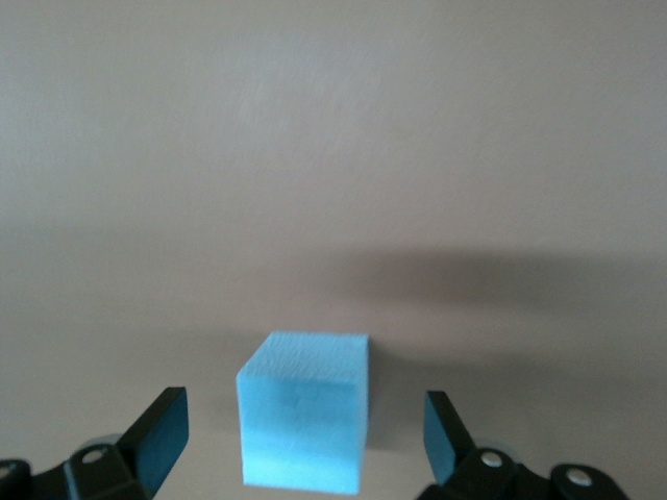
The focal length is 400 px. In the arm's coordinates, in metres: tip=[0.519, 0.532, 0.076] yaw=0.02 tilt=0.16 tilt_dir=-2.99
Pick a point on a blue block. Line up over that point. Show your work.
Blue block: pixel (302, 388)
Going straight down, the gripper lands at: (322, 367)
Offset right in the picture ≈ -0.007 m
Offset up in the picture ≈ -0.006 m
Picture right, in the arm's axes = (cos(yaw), sin(yaw)) = (cos(0.02), sin(0.02)) = (1.000, 0.020)
Picture up, in the arm's axes = (-sin(yaw), cos(yaw)) = (-0.020, 1.000)
Move = offset right · picture right + offset up · picture up = -0.007 · (1.000, 0.020) + (-0.006) · (-0.020, 1.000) = (-0.007, -0.006) m
Goal = tip + move = (0.519, 0.532) + (-0.007, -0.006) = (0.512, 0.526) m
Length of the move = √((-0.007)² + (-0.006)²) = 0.009 m
Lined up before the move (within 0.02 m)? 0.009 < 0.02, so yes
